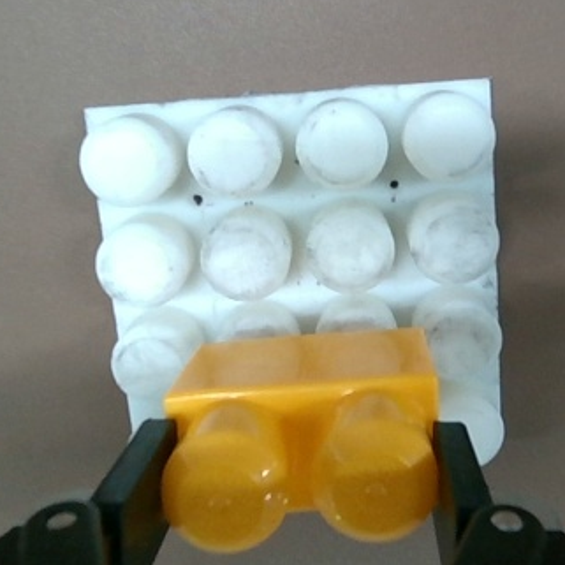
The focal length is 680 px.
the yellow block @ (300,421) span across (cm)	5.4
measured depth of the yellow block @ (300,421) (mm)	155
